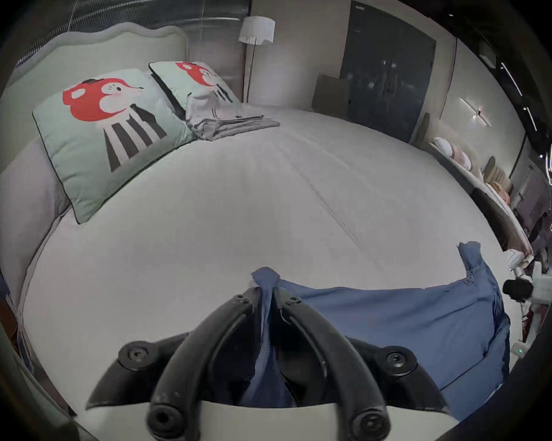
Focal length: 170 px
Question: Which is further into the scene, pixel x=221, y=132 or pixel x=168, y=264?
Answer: pixel x=221, y=132

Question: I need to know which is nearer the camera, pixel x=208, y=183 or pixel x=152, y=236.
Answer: pixel x=152, y=236

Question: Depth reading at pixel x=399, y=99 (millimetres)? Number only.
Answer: 1705

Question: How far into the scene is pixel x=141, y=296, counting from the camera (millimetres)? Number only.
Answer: 152

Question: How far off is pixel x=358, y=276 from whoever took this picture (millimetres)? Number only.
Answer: 206

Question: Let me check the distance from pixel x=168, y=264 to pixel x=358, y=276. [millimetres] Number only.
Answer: 251

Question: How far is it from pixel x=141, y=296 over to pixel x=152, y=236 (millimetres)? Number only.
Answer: 93

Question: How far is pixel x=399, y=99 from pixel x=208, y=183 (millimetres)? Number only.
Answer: 3010

